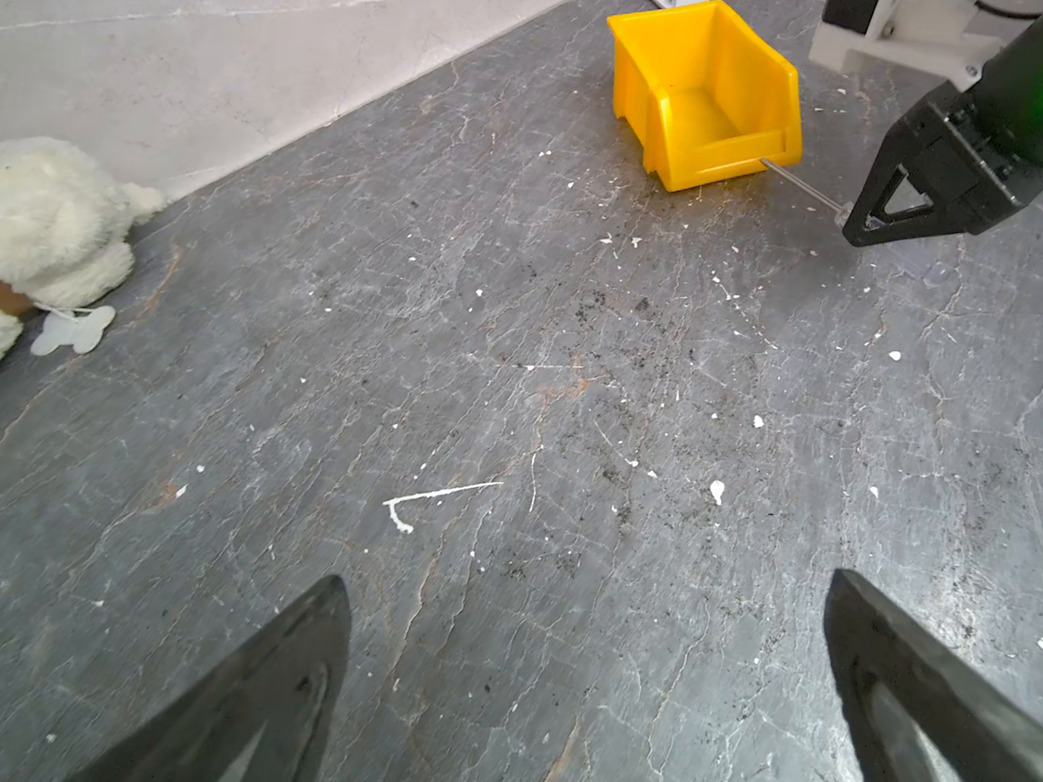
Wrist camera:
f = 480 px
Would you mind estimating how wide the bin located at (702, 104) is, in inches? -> About 7 inches.
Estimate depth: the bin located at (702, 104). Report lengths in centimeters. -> Its depth is about 50 centimeters.
